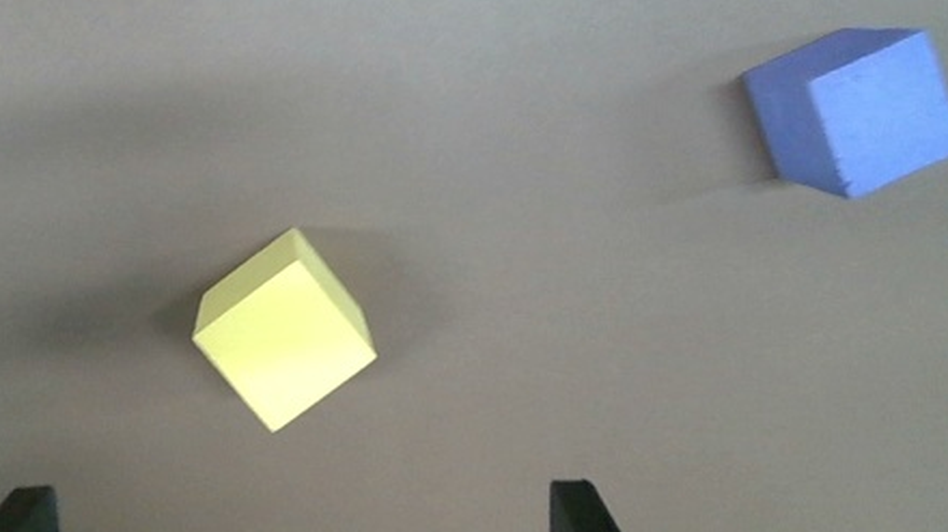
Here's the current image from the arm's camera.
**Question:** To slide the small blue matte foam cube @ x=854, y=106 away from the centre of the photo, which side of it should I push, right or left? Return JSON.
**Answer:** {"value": "left"}

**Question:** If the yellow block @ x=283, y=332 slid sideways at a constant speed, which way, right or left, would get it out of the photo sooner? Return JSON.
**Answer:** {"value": "left"}

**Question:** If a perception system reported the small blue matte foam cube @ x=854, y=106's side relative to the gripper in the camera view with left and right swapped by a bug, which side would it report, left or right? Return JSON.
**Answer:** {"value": "left"}

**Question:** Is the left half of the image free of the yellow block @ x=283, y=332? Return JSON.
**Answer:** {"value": "no"}

